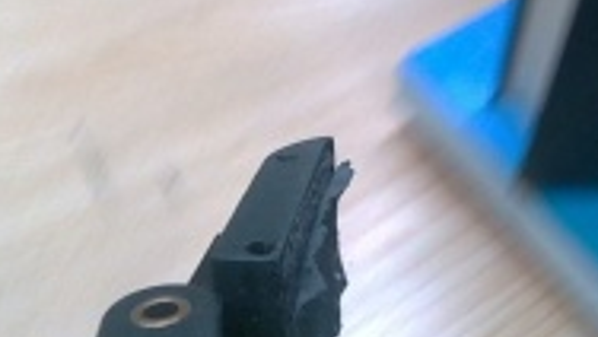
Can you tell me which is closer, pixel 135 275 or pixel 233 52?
pixel 135 275

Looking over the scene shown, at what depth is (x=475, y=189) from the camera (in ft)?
0.74

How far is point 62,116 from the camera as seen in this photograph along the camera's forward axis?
0.869 feet

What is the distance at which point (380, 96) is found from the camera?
0.864ft

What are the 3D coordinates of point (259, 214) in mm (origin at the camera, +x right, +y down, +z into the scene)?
(-4, 5, 81)

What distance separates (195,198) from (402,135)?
0.08 metres

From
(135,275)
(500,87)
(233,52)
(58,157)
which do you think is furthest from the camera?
(233,52)

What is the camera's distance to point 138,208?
9.63 inches

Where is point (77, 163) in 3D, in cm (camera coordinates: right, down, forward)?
(-7.5, -0.2, 25.4)

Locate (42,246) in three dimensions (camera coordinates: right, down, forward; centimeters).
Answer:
(-8.1, 2.5, 23.9)

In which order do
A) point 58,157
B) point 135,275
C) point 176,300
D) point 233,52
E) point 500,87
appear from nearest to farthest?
point 176,300
point 500,87
point 135,275
point 58,157
point 233,52

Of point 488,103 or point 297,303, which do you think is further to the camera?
point 488,103

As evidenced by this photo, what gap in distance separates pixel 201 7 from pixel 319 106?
0.225ft

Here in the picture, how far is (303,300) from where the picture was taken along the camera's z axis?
0.08m

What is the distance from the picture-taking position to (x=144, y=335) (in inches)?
2.69

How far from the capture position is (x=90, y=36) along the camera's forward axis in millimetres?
283

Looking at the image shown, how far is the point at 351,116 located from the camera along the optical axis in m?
0.26

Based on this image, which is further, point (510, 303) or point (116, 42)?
point (116, 42)

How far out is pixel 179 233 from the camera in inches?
9.40

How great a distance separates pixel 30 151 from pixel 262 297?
0.21 metres

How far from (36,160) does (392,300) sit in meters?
0.13

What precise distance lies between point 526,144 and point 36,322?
0.16 metres

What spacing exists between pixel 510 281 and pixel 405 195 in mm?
47
